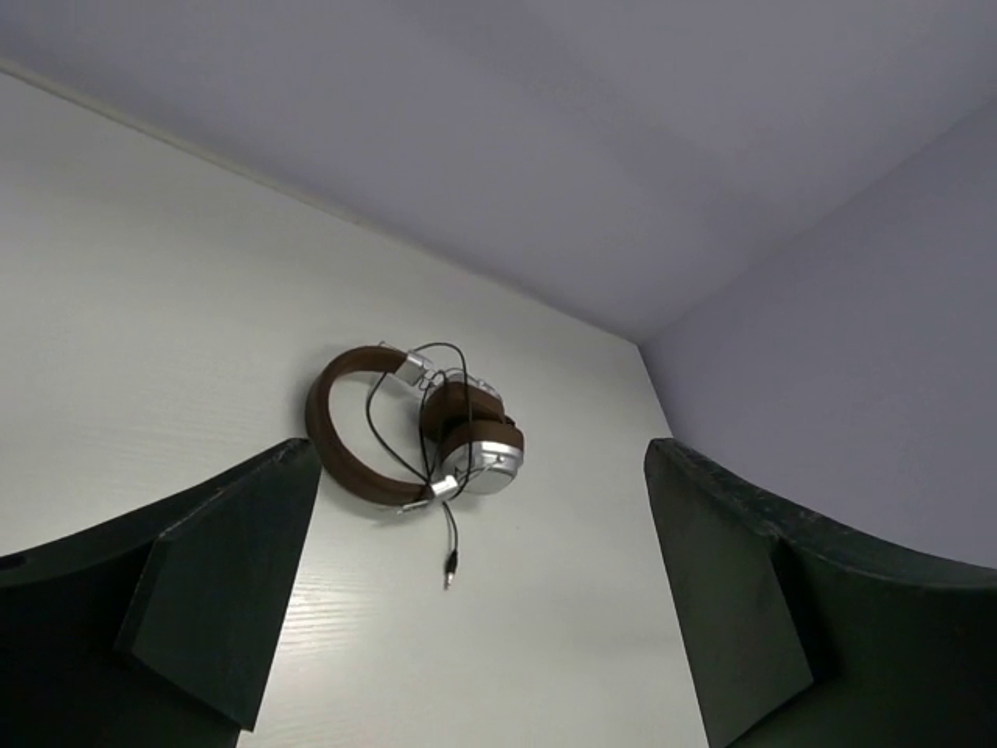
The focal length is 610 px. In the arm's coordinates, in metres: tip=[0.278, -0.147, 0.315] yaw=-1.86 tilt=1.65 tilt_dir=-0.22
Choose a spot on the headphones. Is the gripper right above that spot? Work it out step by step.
Headphones: at (479, 443)
Where the gripper would land: (112, 731)
Gap right in the picture ≈ 0.185 m
Gap up in the picture ≈ 0.249 m
Picture right, in the arm's axes = (cos(yaw), sin(yaw)) = (cos(-1.86), sin(-1.86)) = (-0.285, -0.958)
Picture up, in the arm's axes = (-sin(yaw), cos(yaw)) = (0.958, -0.285)
Move = gap right · picture right + gap up · picture up = 0.185 · (-0.285, -0.958) + 0.249 · (0.958, -0.285) = (0.186, -0.248) m
Target = tip + move = (0.278, -0.147) + (0.186, -0.248) = (0.464, -0.395) m
Distance to move = √(0.186² + (-0.248)²) = 0.310 m
Lined up (within 0.02 m)? 0.310 ≥ 0.02, so no
